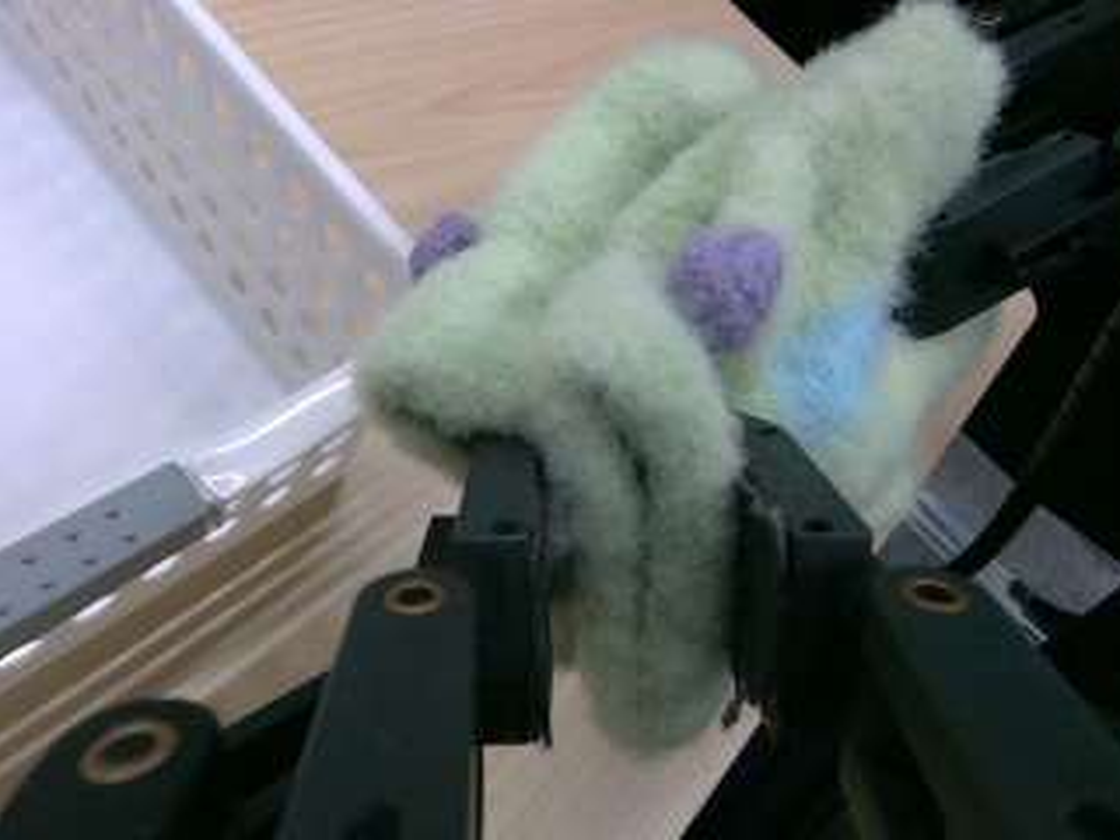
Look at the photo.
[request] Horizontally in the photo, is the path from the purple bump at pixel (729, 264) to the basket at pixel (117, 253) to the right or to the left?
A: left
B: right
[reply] A
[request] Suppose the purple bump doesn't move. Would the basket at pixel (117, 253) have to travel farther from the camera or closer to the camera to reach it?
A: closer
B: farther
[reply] A
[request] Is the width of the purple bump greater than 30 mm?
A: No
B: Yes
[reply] A
